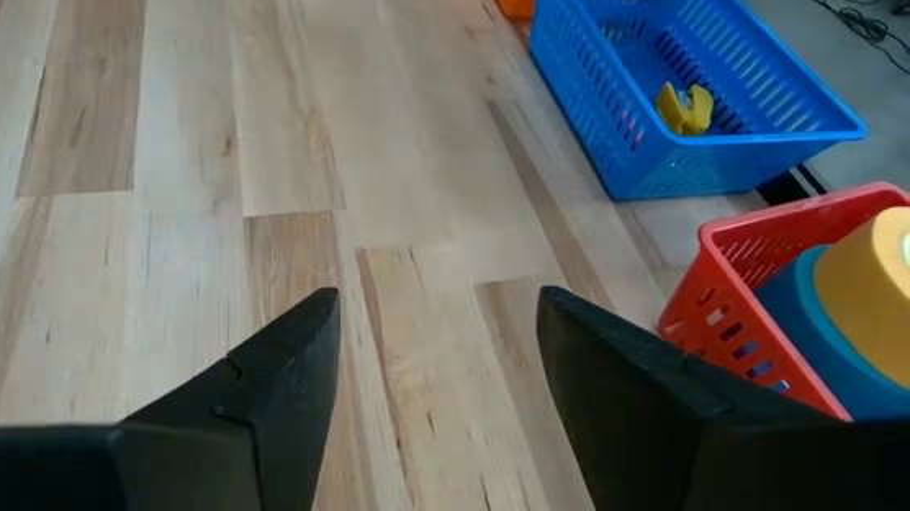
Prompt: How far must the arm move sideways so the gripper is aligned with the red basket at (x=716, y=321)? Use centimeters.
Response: right 10.4

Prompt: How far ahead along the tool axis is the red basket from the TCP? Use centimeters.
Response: 6.8

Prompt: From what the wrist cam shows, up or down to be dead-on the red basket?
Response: down

